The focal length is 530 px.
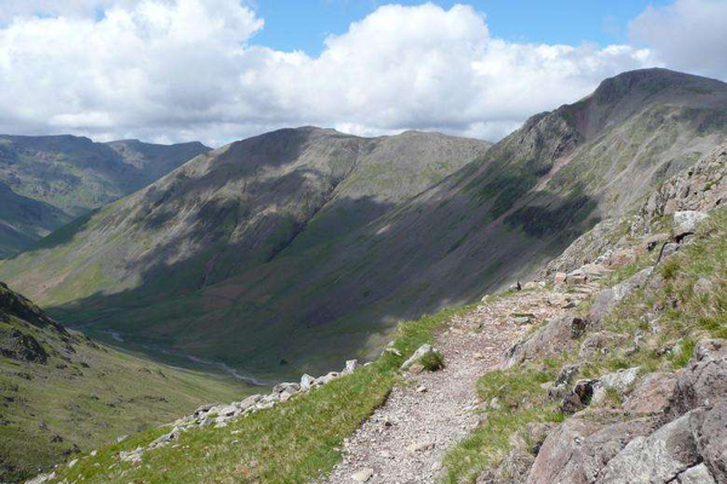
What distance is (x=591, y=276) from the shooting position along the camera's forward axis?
28.3m

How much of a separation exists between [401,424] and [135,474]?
13.9 meters

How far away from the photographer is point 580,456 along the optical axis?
27.8 feet

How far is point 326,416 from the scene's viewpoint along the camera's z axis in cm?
1984

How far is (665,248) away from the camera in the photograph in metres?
16.9

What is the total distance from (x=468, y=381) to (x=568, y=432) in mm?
11319

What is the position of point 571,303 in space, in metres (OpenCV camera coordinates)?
(9.66, 2.84, 24.77)

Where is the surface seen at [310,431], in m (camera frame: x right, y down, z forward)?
(-1.88, 6.76, 18.98)

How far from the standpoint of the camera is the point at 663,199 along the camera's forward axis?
43688 mm

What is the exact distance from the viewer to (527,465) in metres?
10.3

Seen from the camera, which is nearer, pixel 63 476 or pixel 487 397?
pixel 487 397

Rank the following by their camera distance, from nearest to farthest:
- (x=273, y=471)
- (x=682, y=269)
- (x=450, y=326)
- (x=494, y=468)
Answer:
(x=494, y=468)
(x=682, y=269)
(x=273, y=471)
(x=450, y=326)

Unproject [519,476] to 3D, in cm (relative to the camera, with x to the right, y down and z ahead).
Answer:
(299, 450, 1023)

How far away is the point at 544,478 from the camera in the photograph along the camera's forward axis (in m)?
9.22

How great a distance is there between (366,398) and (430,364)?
3.40 m

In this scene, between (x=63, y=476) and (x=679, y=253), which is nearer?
(x=679, y=253)

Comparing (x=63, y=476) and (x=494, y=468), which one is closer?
(x=494, y=468)

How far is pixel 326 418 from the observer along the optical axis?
1972 cm

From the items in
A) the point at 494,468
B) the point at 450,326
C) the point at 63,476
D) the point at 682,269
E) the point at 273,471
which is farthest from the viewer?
the point at 63,476

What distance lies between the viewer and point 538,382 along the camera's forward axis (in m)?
15.5

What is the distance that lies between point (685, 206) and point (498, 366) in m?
19.4

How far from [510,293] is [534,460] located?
23980 mm

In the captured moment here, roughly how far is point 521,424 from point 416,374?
33.2 ft
